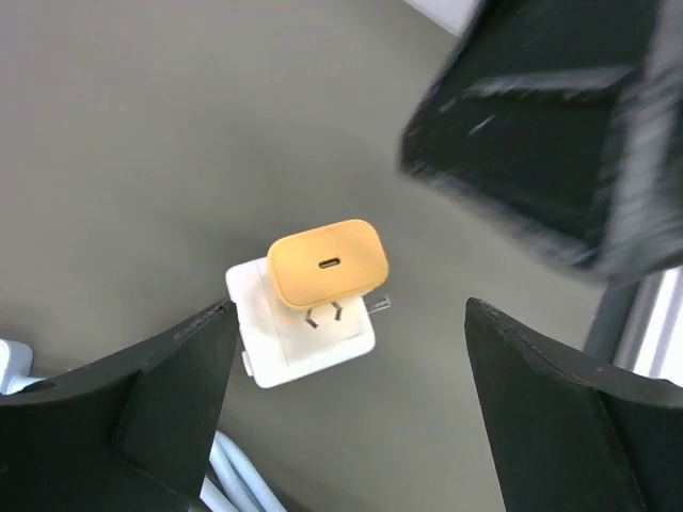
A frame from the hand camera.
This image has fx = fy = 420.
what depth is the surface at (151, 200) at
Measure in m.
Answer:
0.241m
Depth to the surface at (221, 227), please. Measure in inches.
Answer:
9.7in
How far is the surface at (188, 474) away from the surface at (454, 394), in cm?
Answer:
18.1cm
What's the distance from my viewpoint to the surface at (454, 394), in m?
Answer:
0.251m
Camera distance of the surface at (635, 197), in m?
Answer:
0.059m
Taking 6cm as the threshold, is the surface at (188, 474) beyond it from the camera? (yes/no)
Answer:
yes
